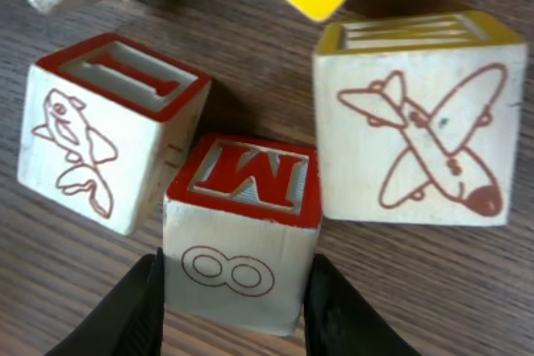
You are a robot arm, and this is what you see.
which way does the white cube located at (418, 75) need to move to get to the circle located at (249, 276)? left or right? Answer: left
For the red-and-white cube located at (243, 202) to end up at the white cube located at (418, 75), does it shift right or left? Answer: right
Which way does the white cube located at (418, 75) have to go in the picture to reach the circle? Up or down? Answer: down
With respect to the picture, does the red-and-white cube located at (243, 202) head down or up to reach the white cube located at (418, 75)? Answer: up
